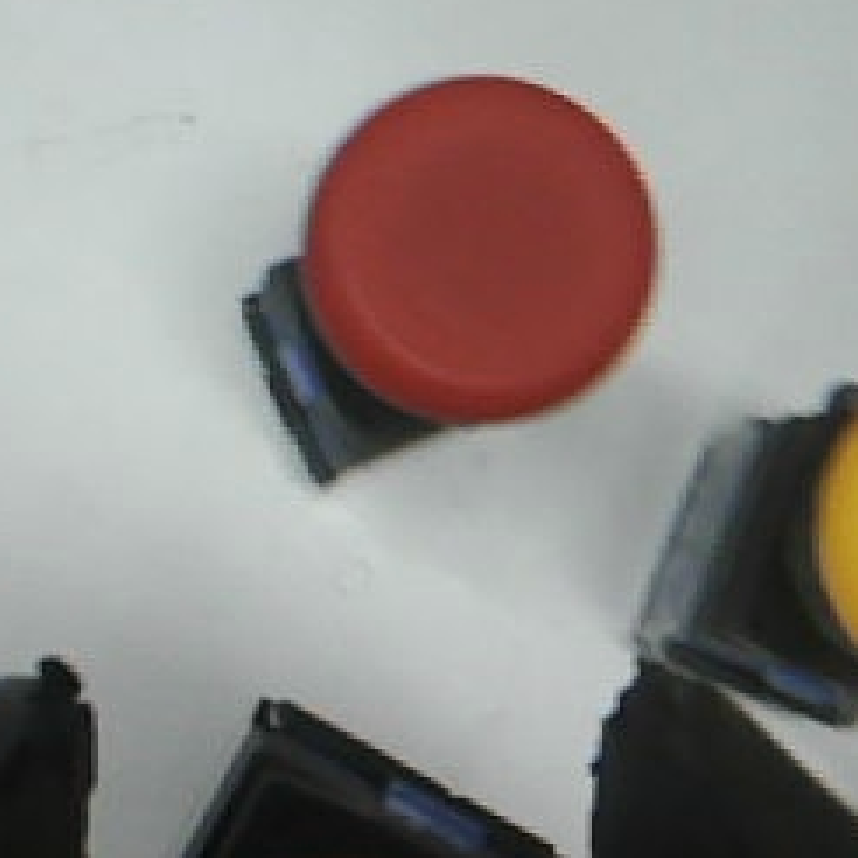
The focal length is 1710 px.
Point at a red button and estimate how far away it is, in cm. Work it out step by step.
Pixel: (481, 232)
Edge pixels: (306, 250), (653, 250)
Span in pixels = 653 - 306 = 347 px
Physical span ≈ 3.6 cm
Distance from the camera = focal length · physical span / span in pixels = 1710 · 3.6 / 347 = 17.7 cm
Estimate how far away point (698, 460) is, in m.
0.254
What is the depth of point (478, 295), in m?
0.176
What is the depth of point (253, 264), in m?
0.250
